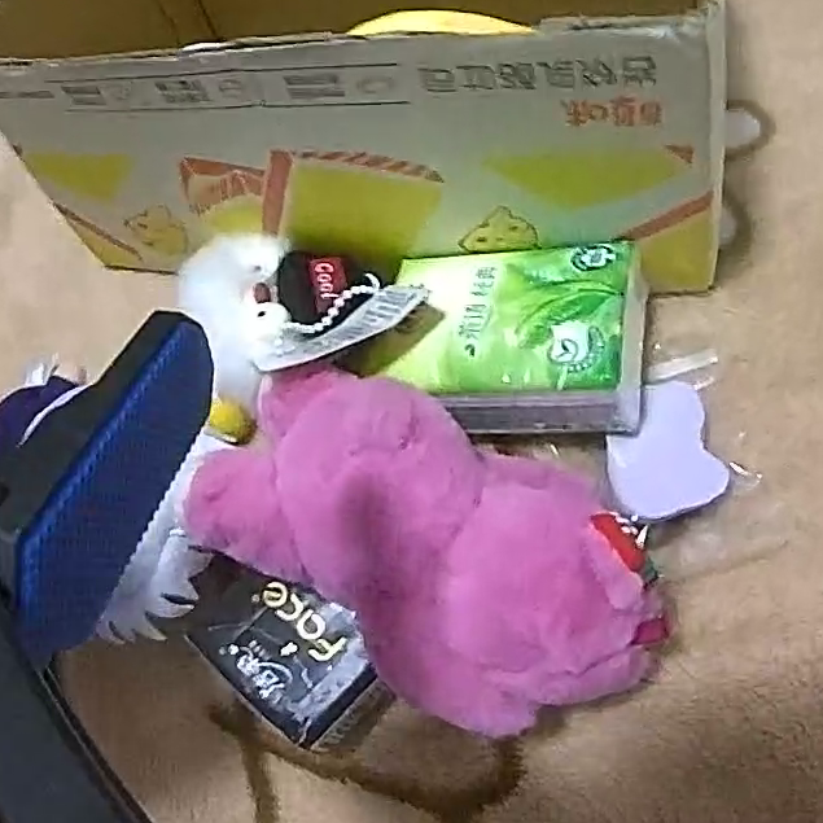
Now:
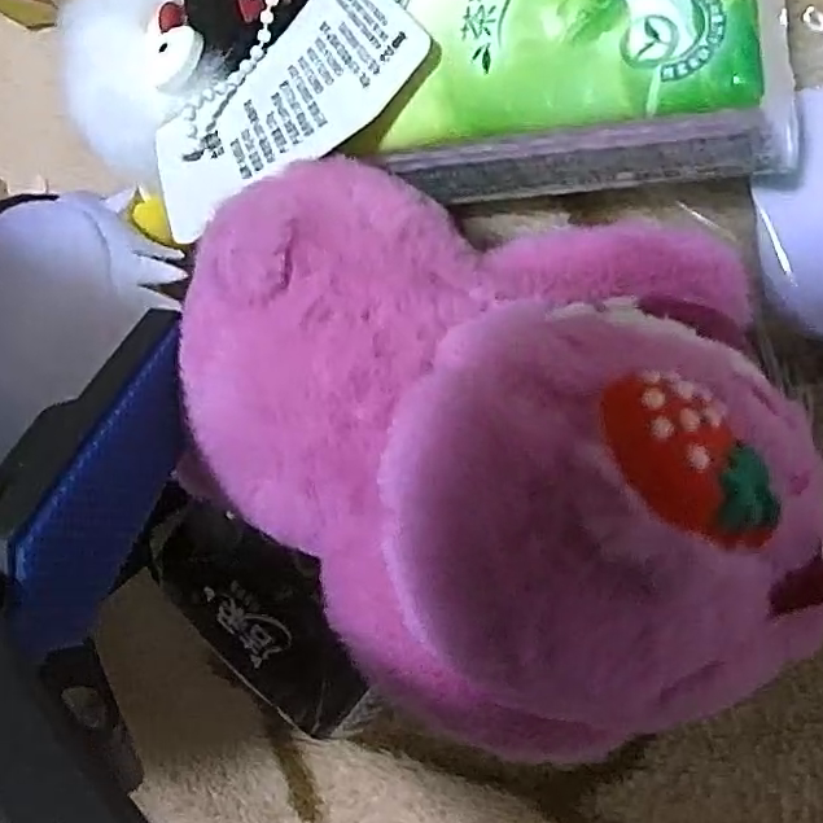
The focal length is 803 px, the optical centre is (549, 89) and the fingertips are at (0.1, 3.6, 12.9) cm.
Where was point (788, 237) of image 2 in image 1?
[628, 463]
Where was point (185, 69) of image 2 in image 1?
[279, 330]
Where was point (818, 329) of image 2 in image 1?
[641, 512]
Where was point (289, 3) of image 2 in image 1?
[349, 305]
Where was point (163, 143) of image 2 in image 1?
[253, 370]
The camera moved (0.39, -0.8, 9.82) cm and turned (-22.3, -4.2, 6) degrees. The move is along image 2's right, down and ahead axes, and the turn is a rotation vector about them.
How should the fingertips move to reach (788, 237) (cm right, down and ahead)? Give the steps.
Match in image 1: (628, 463)
Lens distortion: too large to triangulate
Depth ~ 11.6 cm
Right of the camera ~ 3.6 cm
Down from the camera ~ 2.2 cm
From the fingertips = (right, down, depth) - fingertips = (3.6, 2.2, 11.6) - (0.1, 3.6, 12.9) = (3.5, -1.4, -1.3) cm
Would the fingertips close on that exact spot? maybe
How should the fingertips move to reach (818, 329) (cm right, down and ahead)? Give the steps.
Match in image 1: (641, 512)
Lens distortion: too large to triangulate
Depth ~ 11.0 cm
Right of the camera ~ 4.0 cm
Down from the camera ~ 3.6 cm
From the fingertips = (right, down, depth) - fingertips = (4.0, 3.6, 11.0) - (0.1, 3.6, 12.9) = (3.9, 0.0, -1.9) cm
Would the fingertips close on that exact spot? maybe
